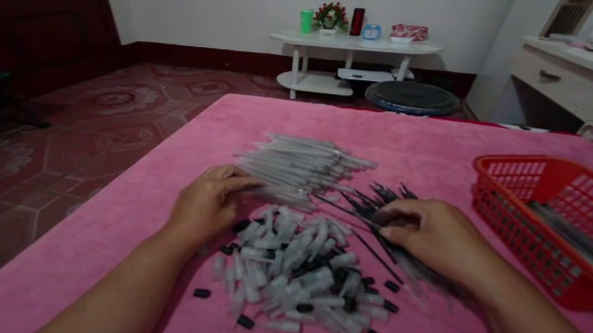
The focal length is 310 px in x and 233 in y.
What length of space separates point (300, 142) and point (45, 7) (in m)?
2.263

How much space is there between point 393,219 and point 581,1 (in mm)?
1499

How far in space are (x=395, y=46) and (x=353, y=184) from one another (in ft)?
5.401

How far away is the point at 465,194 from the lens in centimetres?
48.2

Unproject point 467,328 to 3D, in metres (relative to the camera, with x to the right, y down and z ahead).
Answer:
(0.152, 0.185, 0.330)

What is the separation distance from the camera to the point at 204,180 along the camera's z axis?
36.2cm

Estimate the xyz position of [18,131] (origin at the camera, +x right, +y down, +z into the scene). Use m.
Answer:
(-1.473, -0.241, 1.593)

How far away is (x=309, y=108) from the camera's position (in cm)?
69.8

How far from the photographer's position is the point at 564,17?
109.9 cm

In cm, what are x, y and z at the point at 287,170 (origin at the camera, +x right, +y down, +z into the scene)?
(-1.4, 0.5, 46.3)

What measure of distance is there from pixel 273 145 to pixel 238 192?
0.141 metres

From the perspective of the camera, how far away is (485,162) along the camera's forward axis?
41.3cm

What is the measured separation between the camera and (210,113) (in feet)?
2.121

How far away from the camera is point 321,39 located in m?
1.731

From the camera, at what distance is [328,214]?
0.435 metres

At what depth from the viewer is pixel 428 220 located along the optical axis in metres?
0.310
